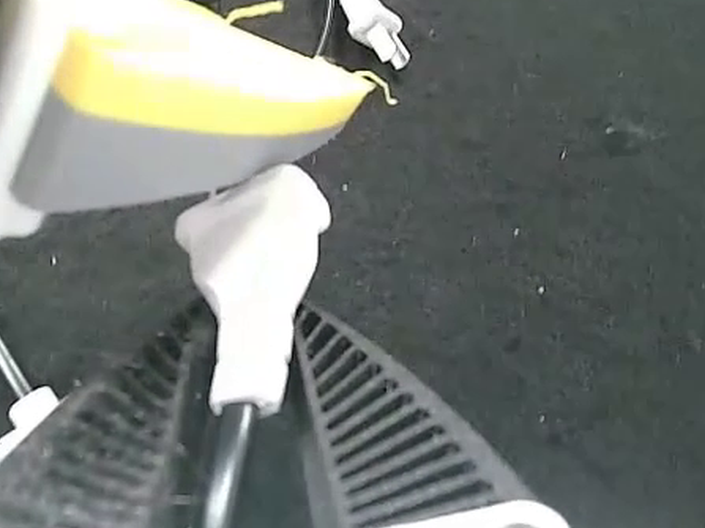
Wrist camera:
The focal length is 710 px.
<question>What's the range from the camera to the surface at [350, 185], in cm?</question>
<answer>24.7</answer>
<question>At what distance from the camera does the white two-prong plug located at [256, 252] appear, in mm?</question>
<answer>109</answer>
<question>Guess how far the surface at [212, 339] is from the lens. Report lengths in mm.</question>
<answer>109</answer>
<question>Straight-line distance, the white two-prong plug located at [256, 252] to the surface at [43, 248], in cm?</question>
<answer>12.7</answer>
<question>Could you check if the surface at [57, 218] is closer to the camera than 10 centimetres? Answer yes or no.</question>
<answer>no</answer>
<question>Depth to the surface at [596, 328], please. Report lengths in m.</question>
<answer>0.248</answer>
